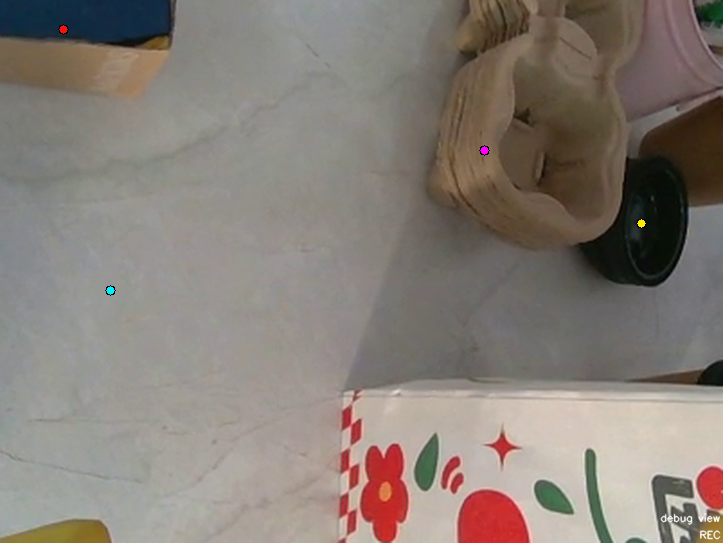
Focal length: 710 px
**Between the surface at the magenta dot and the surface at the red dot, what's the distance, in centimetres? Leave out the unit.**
19.8

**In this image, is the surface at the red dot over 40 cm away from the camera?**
No.

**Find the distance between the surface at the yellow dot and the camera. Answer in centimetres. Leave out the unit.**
50.2

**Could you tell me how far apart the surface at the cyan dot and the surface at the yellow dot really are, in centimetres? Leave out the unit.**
36.4

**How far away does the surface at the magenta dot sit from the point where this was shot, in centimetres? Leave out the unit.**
35.9

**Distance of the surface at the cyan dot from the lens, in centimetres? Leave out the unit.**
33.0

